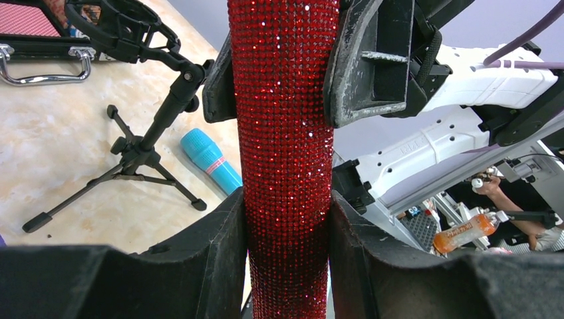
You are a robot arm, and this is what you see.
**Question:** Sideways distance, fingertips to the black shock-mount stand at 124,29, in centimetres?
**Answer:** Just about 14.4 centimetres left.

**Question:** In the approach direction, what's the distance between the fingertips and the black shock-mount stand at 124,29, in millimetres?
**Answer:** Approximately 167 millimetres.

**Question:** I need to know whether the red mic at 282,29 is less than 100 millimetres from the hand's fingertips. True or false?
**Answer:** True

